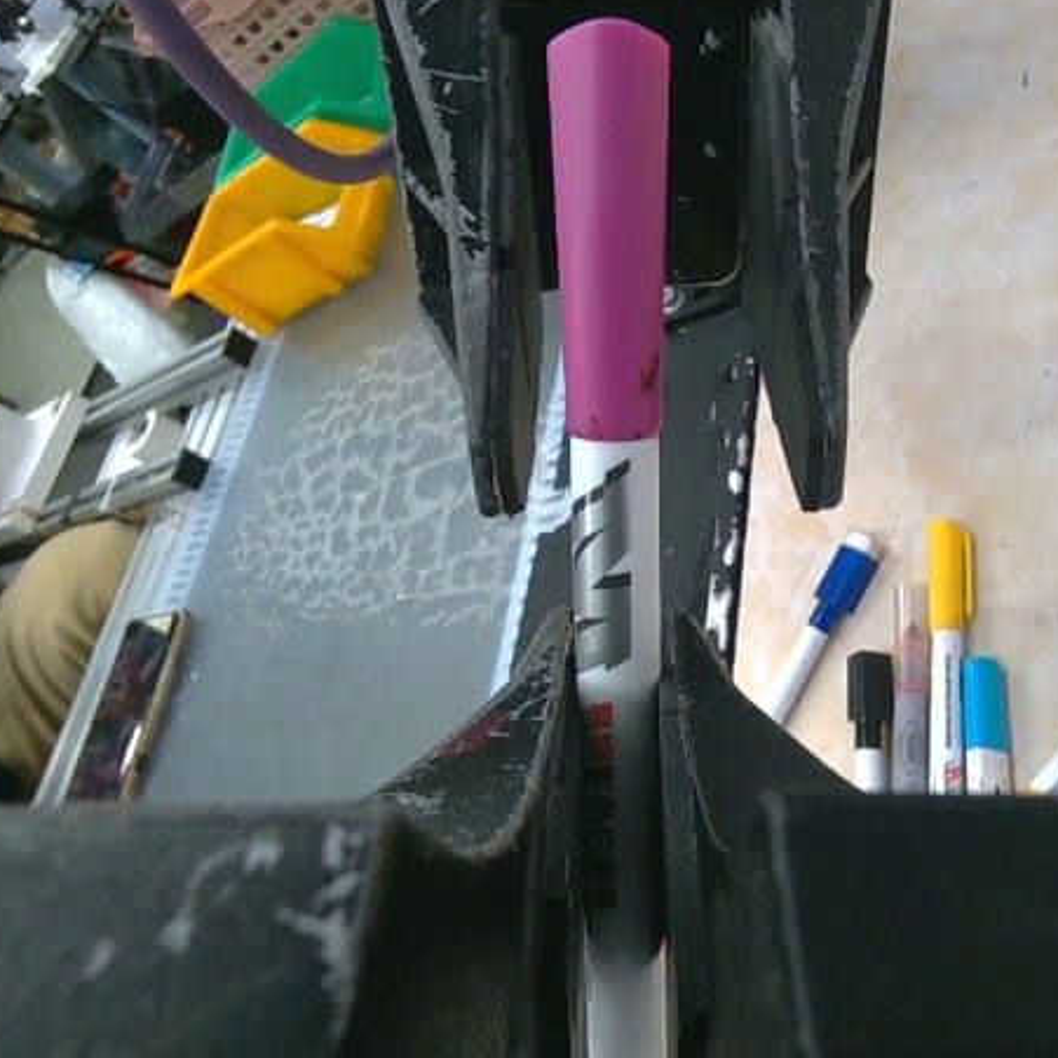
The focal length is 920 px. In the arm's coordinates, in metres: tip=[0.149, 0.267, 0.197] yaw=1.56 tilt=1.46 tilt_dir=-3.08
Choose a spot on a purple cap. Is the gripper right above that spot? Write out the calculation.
Purple cap: pixel (608, 62)
Going straight down, the gripper lands at: (987, 838)
Gap right in the image ≈ 0.046 m (measured in the arm's xy plane; from this camera angle, the point appears left of the landing spot)
Gap up in the image ≈ 0.021 m
Image right, in the arm's axes = (cos(yaw), sin(yaw)) = (cos(1.56), sin(1.56)) = (0.011, 1.000)
Image up, in the arm's axes = (-sin(yaw), cos(yaw)) = (-1.000, 0.011)
Move = gap right · image right + gap up · image up = 0.046 · (0.011, 1.000) + 0.021 · (-1.000, 0.011) = (-0.020, 0.046) m
Target = tip + move = (0.149, 0.267) + (-0.020, 0.046) = (0.129, 0.313) m
Length of the move = √((-0.020)² + 0.046²) = 0.050 m
Lined up (within 0.02 m)? 0.050 ≥ 0.02, so no
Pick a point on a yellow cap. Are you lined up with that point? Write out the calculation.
Yellow cap: pixel (948, 547)
Going straight down, the gripper lands at: (987, 838)
Gap right in the image ≈ 0.008 m (measured in the arm's xy plane; from this camera angle, the point appears left of the landing spot)
Gap up in the image ≈ 0.095 m
Image right, in the arm's axes = (cos(yaw), sin(yaw)) = (cos(1.56), sin(1.56)) = (0.011, 1.000)
Image up, in the arm's axes = (-sin(yaw), cos(yaw)) = (-1.000, 0.011)
Move = gap right · image right + gap up · image up = 0.008 · (0.011, 1.000) + 0.095 · (-1.000, 0.011) = (-0.095, 0.009) m
Target = tip + move = (0.149, 0.267) + (-0.095, 0.009) = (0.054, 0.276) m
Length of the move = √((-0.095)² + 0.009²) = 0.095 m
Lined up (within 0.02 m)? 0.095 ≥ 0.02, so no
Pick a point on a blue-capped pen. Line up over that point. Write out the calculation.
Blue-capped pen: pixel (855, 564)
Going straight down, the gripper lands at: (987, 838)
Gap right in the image ≈ -0.026 m
Gap up in the image ≈ 0.100 m
Image right, in the arm's axes = (cos(yaw), sin(yaw)) = (cos(1.56), sin(1.56)) = (0.011, 1.000)
Image up, in the arm's axes = (-sin(yaw), cos(yaw)) = (-1.000, 0.011)
Move = gap right · image right + gap up · image up = -0.026 · (0.011, 1.000) + 0.100 · (-1.000, 0.011) = (-0.100, -0.025) m
Target = tip + move = (0.149, 0.267) + (-0.100, -0.025) = (0.049, 0.242) m
Length of the move = √((-0.100)² + (-0.025)²) = 0.103 m
Lined up already (within 0.02 m)? 0.103 ≥ 0.02, so no
